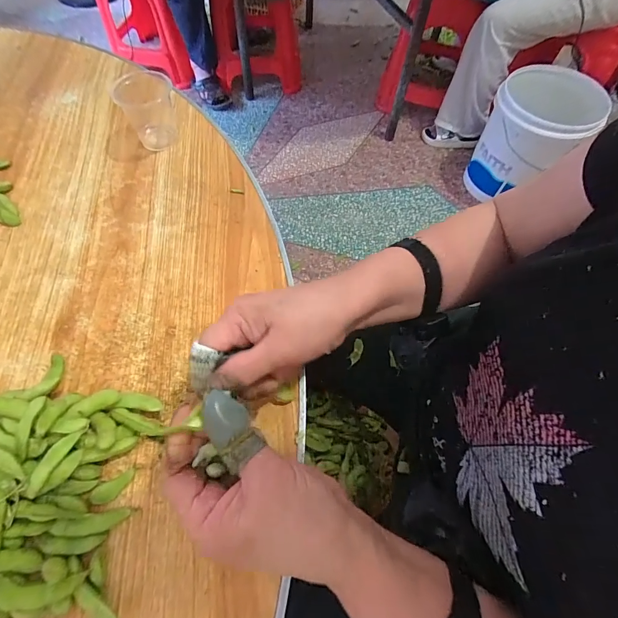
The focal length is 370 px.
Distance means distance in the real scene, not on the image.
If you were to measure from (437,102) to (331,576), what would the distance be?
185.6cm

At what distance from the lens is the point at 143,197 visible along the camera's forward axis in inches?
15.23

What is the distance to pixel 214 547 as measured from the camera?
8.08 inches

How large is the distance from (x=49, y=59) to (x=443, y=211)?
45.54 inches

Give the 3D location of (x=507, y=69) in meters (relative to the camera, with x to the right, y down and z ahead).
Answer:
(0.640, -0.780, 1.145)

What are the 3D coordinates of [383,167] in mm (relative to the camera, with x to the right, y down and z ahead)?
(281, -542, 1352)

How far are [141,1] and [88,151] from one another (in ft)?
5.101

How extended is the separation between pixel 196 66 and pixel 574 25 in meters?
1.291

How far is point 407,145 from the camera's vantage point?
1.401 meters

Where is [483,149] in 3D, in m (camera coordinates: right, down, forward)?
(0.567, -0.526, 1.169)

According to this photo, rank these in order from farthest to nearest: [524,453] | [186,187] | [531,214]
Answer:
[186,187]
[531,214]
[524,453]

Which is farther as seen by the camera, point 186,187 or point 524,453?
point 186,187

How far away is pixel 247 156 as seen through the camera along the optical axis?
4.447 feet

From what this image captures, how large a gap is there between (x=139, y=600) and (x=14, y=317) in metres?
0.250

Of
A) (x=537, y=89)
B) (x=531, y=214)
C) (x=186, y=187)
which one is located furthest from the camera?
(x=537, y=89)

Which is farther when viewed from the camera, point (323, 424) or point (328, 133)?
point (328, 133)

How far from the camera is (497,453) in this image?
0.268 meters

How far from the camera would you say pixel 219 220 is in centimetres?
38.0

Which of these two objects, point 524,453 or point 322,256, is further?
point 322,256

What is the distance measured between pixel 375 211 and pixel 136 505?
117.1 centimetres

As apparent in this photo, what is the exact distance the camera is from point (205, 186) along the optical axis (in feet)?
1.309

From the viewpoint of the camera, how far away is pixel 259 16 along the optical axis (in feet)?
4.723

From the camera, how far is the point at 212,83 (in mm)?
1387
